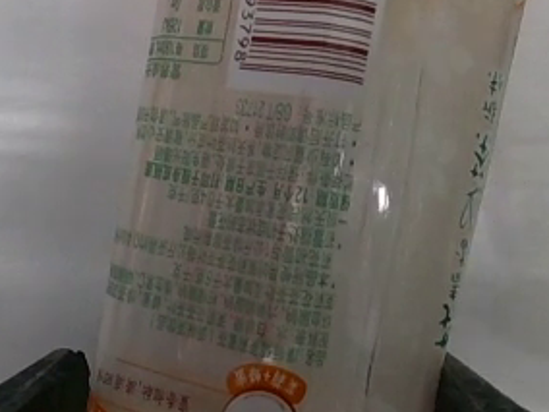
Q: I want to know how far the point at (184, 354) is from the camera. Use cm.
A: Around 10.8 cm.
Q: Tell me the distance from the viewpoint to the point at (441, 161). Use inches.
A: Around 4.4 in.
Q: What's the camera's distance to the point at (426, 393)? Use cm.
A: Around 11.5 cm.
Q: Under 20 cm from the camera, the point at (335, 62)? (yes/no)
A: Yes.
